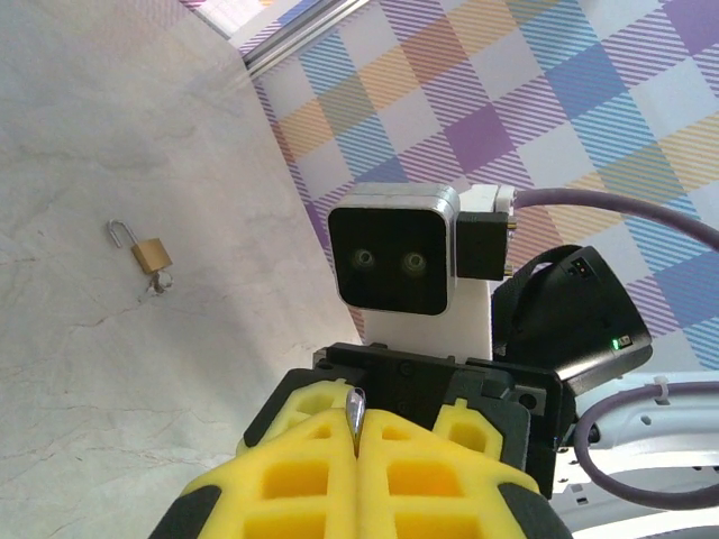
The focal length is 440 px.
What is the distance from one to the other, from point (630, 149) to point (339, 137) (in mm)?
468

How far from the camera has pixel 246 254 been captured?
0.492 meters

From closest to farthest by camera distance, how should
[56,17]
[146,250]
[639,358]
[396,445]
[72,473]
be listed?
[396,445] → [639,358] → [72,473] → [146,250] → [56,17]

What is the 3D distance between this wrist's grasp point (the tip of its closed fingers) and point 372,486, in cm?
3.1

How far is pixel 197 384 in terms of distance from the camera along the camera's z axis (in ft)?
1.111

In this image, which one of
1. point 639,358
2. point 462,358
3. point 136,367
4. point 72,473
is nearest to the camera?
point 462,358

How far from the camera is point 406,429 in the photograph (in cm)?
8.0

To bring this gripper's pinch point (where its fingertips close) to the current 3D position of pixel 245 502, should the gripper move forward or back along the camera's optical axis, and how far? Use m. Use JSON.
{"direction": "back", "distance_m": 0.034}

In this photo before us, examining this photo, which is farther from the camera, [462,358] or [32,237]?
[32,237]

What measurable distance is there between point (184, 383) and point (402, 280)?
24.1 cm

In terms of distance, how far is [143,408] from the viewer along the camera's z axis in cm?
28.6

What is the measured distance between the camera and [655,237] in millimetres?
643

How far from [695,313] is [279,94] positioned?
0.780 meters

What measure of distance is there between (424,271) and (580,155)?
64.6cm

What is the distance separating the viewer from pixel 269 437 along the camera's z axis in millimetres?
130

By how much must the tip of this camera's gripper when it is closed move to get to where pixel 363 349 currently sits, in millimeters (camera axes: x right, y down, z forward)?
(3, -4, 79)

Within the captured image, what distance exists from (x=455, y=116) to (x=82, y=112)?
562mm

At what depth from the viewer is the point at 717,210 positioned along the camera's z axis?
61.8 centimetres

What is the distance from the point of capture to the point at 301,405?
14.3cm

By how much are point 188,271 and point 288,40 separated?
0.591 meters

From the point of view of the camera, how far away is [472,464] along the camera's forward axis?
6.8 centimetres

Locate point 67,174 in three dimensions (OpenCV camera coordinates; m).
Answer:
(-0.205, -0.069, 0.313)

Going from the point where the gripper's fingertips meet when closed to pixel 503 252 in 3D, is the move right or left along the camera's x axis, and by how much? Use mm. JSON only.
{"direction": "right", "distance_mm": 50}

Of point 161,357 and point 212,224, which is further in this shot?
point 212,224

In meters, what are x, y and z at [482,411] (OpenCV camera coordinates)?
(0.039, 0.042, 0.132)

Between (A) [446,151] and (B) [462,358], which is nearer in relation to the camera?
(B) [462,358]

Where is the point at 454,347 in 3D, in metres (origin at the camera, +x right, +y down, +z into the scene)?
(0.040, 0.030, 0.174)
